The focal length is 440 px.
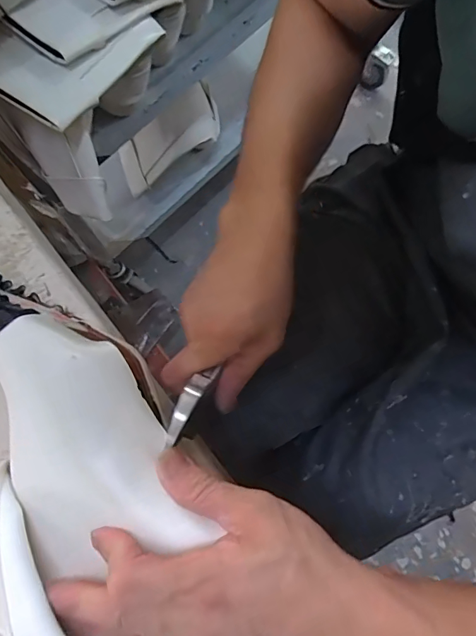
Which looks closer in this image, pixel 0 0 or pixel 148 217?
pixel 0 0

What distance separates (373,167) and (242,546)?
0.372 m

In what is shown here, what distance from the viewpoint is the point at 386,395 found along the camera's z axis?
14.53 inches

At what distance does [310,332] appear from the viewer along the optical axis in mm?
423

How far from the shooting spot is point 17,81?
420 mm

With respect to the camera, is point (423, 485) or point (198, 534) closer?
point (198, 534)

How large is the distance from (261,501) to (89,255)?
27.14 inches

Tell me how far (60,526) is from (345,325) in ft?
0.962

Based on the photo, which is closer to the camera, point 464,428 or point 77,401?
point 77,401

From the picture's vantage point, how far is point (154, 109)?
0.642 meters

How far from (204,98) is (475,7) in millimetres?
633

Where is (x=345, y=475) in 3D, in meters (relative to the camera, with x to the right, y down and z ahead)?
(0.090, 0.131, 0.363)

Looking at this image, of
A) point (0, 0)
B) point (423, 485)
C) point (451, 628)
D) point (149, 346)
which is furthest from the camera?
point (149, 346)

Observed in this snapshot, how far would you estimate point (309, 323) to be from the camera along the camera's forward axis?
1.385ft

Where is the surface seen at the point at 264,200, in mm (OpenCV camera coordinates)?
(18, -79, 294)

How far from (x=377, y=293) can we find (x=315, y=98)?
7.35 inches

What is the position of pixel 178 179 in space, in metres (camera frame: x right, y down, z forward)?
(-0.122, -0.282, 0.892)

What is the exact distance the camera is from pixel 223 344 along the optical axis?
0.892 feet

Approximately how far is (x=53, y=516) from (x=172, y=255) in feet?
2.838

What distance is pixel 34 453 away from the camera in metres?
0.240

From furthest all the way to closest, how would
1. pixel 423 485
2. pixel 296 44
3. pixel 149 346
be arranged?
1. pixel 149 346
2. pixel 423 485
3. pixel 296 44

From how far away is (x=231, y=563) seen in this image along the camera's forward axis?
207mm

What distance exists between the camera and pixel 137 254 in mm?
1053
